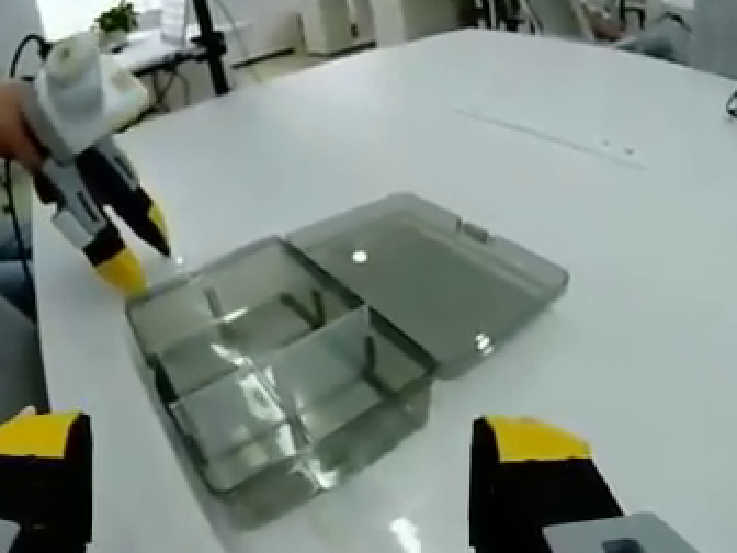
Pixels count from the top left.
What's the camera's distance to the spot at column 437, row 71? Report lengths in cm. 80.8 cm
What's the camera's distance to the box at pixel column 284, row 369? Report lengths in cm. 22.8 cm
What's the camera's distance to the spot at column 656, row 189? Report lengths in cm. 40.1 cm
